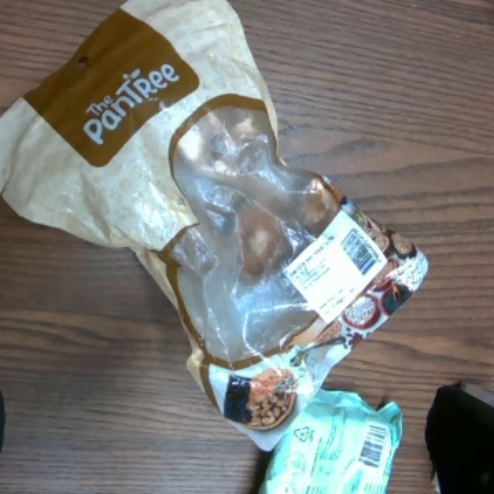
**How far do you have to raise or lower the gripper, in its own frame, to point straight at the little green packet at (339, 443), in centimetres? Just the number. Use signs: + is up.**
-14.3

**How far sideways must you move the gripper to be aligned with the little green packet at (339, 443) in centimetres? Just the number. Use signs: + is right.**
7.5

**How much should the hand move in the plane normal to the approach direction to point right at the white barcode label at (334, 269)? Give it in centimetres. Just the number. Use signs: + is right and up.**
[6.4, -4.0]

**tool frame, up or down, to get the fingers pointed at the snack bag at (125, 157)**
up

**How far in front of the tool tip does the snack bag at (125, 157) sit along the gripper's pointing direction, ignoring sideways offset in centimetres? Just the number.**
12.6

